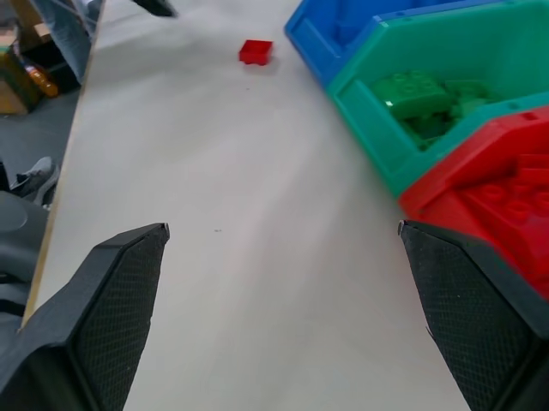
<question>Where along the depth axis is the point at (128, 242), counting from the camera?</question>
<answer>The depth is 76 mm.</answer>
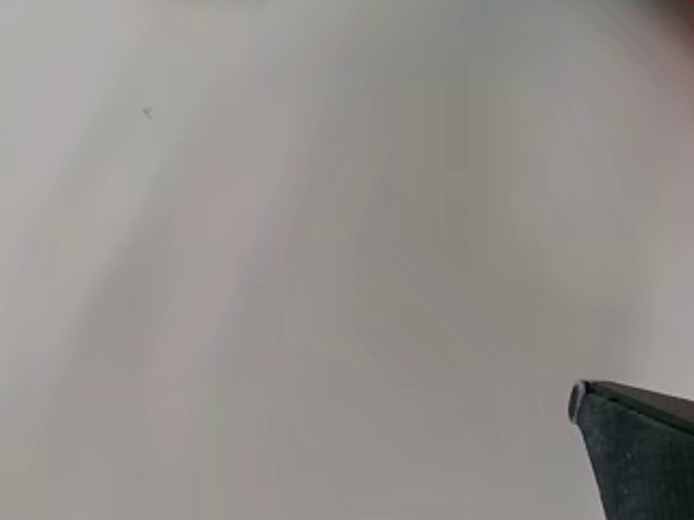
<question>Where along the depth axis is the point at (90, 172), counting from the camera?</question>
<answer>The depth is 210 mm.</answer>
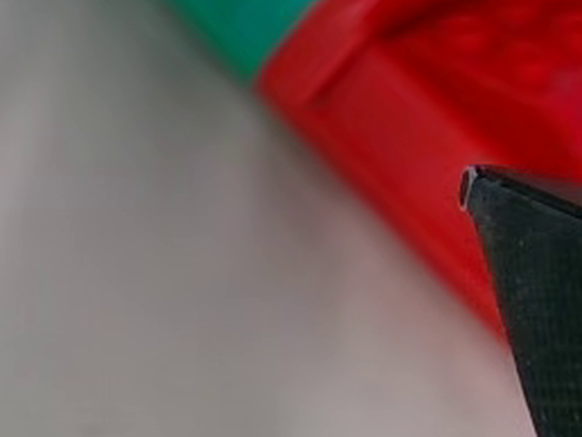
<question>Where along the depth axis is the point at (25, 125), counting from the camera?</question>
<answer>The depth is 235 mm.</answer>
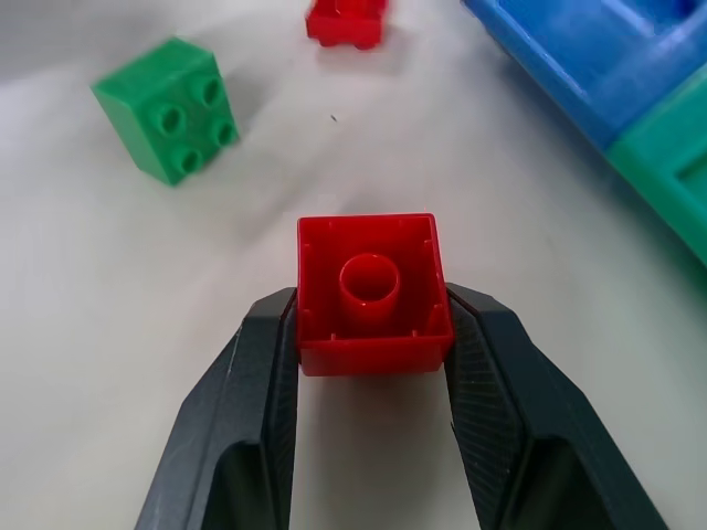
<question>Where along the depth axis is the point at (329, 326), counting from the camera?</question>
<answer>The depth is 94 mm.</answer>
